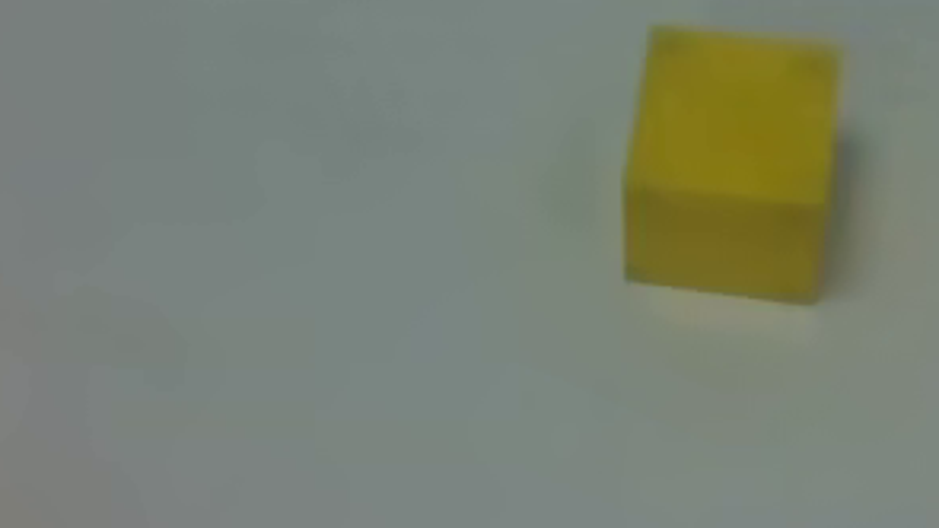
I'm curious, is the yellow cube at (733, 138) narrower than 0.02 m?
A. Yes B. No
B.
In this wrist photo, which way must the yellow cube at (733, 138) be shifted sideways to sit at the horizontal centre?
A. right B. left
B.
